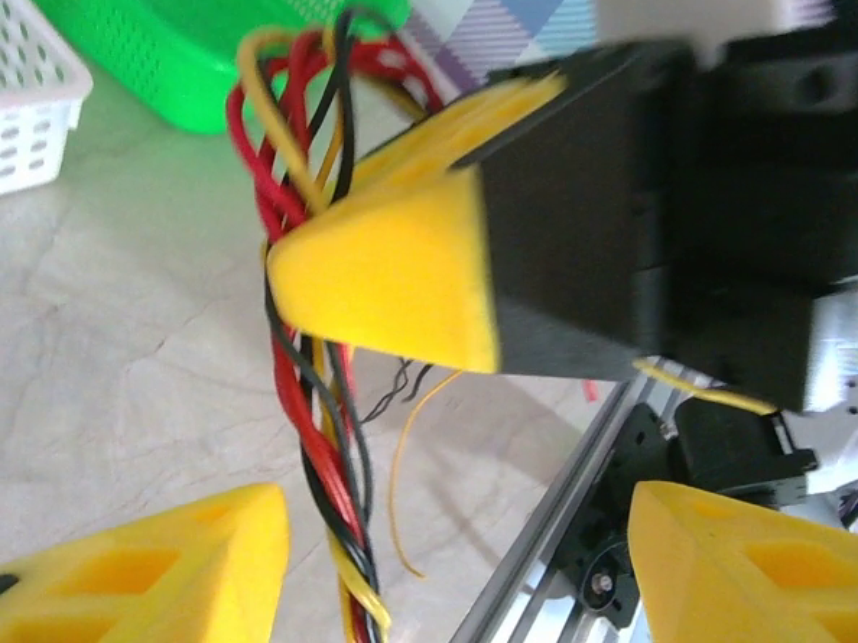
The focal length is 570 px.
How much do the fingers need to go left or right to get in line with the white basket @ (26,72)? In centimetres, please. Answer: For the white basket @ (26,72): 23.2 cm left.
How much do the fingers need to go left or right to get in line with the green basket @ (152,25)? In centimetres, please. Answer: For the green basket @ (152,25): 16.7 cm left.
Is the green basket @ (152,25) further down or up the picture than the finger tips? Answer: The green basket @ (152,25) is further up in the picture.
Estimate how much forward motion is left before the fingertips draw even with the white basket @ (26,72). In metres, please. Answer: 0.259 m or so.
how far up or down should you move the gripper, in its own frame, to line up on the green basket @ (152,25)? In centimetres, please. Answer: It's 7.2 cm up in the gripper's frame.
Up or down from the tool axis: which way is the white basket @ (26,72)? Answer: It's up.
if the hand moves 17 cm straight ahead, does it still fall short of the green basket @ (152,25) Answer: Yes
